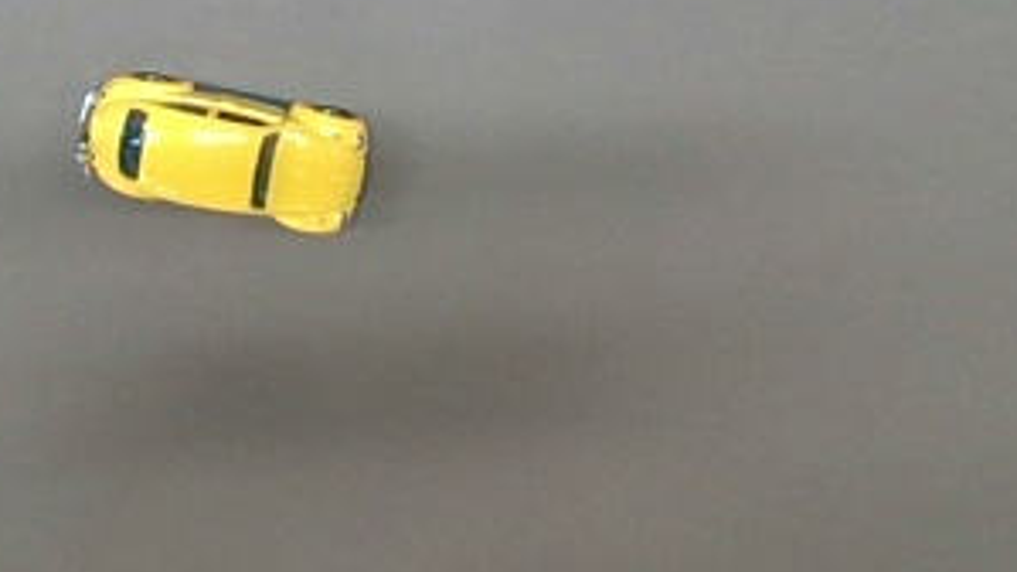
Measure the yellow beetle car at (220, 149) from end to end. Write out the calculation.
Physical span ≈ 10.9 cm
Endpoints: (83, 122), (366, 179)
Span in pixels = √((366 - 83)² + (179 - 122)²) = 289 px
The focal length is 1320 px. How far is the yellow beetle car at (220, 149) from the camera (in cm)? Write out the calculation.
Distance = focal length · physical span / span in pixels = 1320 · 10.9 / 289 = 49.8 cm
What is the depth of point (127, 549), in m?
0.56
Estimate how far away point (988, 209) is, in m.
0.54
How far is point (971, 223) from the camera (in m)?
0.54
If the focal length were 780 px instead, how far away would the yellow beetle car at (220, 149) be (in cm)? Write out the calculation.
Distance = focal length · physical span / span in pixels = 780 · 10.9 / 289 = 29.4 cm
